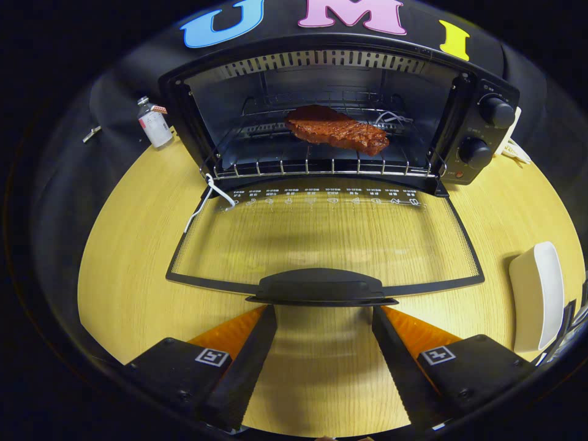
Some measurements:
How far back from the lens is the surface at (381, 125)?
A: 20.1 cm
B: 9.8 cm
A: 20.1 cm

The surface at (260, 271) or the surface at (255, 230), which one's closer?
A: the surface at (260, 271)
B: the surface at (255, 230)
A: the surface at (260, 271)

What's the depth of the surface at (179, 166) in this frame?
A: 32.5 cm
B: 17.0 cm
A: 32.5 cm

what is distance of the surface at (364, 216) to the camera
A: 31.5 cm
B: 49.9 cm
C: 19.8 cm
C: 19.8 cm

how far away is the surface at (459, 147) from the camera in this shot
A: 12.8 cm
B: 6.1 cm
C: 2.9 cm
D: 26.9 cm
A: 12.8 cm

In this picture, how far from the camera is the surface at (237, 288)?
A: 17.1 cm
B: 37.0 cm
A: 17.1 cm

